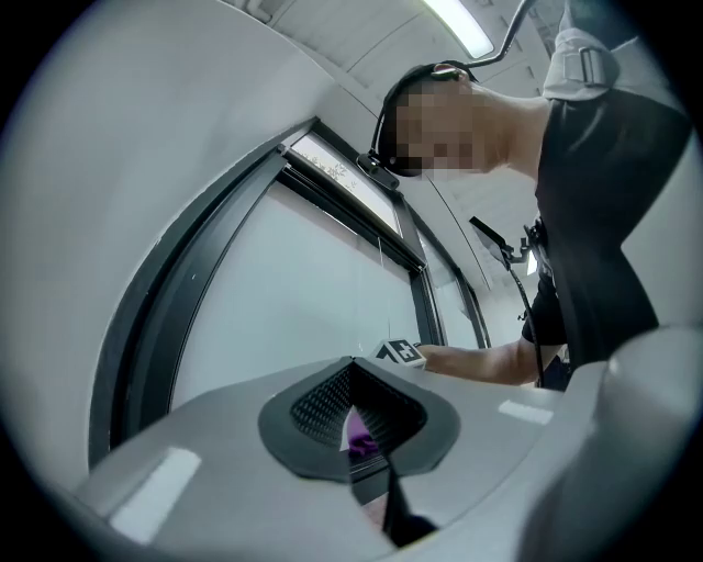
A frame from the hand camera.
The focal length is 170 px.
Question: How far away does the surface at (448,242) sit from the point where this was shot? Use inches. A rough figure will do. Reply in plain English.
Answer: The surface at (448,242) is at a depth of 72 inches.

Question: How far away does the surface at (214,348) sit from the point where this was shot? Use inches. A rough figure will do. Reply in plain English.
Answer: The surface at (214,348) is at a depth of 9 inches.

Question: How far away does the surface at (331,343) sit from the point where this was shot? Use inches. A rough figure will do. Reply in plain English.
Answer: The surface at (331,343) is at a depth of 16 inches.

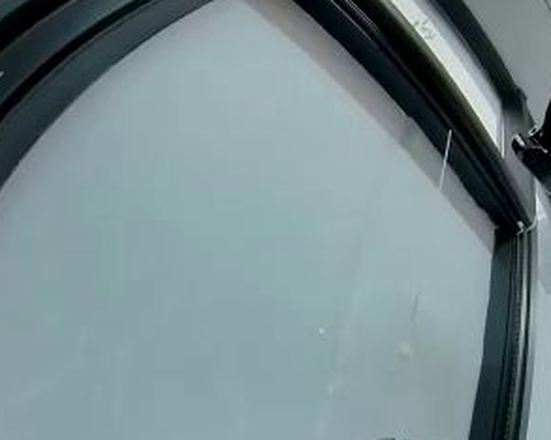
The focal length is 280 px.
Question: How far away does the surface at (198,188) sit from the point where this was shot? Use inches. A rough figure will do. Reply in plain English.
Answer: The surface at (198,188) is at a depth of 13 inches.

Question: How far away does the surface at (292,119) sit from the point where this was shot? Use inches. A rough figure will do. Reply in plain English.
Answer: The surface at (292,119) is at a depth of 16 inches.

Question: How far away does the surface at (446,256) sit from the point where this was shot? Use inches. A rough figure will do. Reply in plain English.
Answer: The surface at (446,256) is at a depth of 20 inches.

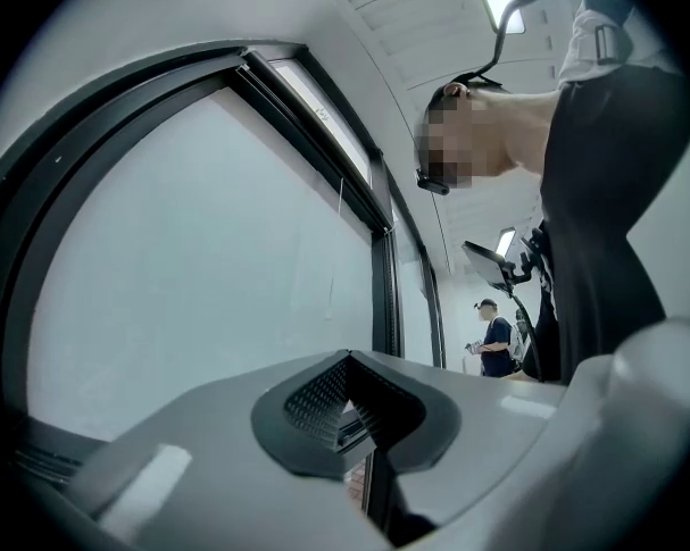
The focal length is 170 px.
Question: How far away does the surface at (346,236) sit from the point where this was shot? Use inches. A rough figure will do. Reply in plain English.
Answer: The surface at (346,236) is at a depth of 24 inches.

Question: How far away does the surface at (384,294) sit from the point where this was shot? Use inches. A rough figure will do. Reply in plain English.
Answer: The surface at (384,294) is at a depth of 28 inches.

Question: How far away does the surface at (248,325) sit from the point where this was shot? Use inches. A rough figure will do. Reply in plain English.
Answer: The surface at (248,325) is at a depth of 11 inches.

